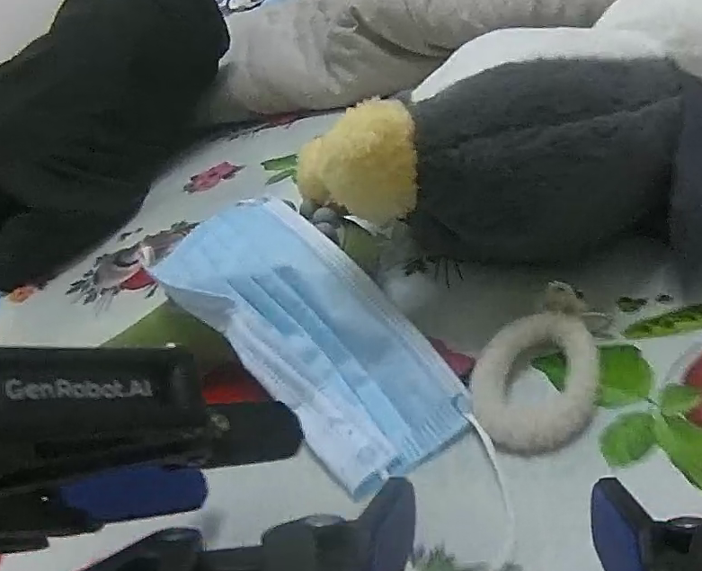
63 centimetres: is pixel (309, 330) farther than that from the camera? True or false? false
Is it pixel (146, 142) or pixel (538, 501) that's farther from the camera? pixel (146, 142)
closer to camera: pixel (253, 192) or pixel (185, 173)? pixel (253, 192)
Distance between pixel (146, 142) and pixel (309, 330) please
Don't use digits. forty centimetres
